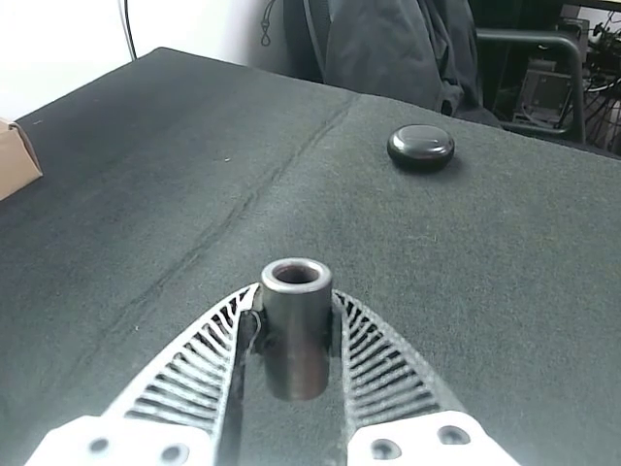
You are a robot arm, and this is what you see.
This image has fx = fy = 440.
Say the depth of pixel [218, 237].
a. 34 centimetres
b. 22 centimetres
a
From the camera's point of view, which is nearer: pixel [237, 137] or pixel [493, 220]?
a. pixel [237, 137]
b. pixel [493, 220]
b
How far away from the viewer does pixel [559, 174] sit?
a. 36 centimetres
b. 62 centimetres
a
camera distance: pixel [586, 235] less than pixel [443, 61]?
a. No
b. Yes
b
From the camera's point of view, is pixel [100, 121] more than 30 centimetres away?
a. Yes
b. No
a
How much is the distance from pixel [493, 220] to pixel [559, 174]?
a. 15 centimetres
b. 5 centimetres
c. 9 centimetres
c
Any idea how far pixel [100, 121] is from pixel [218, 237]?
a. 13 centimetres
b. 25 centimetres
b
